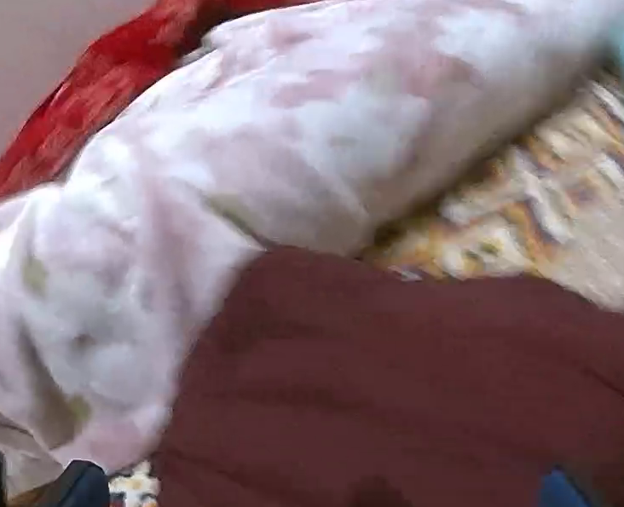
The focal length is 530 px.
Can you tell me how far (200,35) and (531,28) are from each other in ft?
2.15

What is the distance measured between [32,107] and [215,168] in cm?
75.3

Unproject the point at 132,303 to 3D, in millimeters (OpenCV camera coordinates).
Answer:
(-150, 40, 419)

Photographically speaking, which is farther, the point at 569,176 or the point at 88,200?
the point at 569,176

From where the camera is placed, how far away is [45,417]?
42.1 centimetres

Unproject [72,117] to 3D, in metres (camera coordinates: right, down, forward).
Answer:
(-0.351, -0.208, 0.698)

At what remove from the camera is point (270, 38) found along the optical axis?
780 millimetres

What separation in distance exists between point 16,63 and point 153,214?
30.91 inches

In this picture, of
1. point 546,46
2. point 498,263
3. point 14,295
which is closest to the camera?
point 14,295

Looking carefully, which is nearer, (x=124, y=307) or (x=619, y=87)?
(x=124, y=307)

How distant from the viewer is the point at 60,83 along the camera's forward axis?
0.95 m

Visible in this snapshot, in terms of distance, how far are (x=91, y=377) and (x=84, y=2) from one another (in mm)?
908

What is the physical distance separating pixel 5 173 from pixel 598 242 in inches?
27.72

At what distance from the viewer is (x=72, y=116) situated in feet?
2.30

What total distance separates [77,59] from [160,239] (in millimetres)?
801

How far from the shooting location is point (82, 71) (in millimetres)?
921

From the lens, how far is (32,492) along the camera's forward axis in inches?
17.91

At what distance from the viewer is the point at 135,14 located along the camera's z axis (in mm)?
1041

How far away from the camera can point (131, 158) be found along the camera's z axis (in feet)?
1.47

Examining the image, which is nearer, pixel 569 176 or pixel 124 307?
pixel 124 307

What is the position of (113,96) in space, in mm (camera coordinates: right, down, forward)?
(-317, -258, 776)

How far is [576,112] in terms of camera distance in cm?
64.0

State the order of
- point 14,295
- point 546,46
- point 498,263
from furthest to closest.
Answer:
1. point 546,46
2. point 498,263
3. point 14,295
